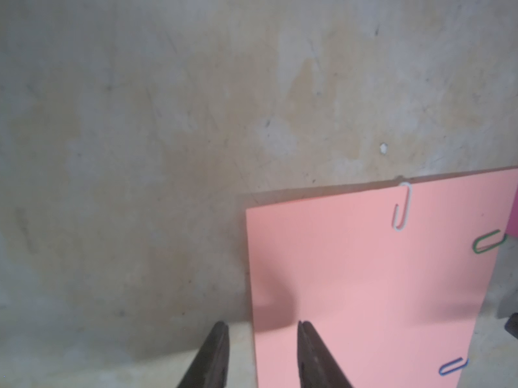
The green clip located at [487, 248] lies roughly 5.3 in from the fingertips.
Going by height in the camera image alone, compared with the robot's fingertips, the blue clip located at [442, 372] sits lower.
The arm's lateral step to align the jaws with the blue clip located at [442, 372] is 4.9 in to the right.
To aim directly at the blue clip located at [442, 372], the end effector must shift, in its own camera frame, down.
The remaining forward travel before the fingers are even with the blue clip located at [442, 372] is 0.8 in.
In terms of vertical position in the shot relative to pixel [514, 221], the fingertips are further down.
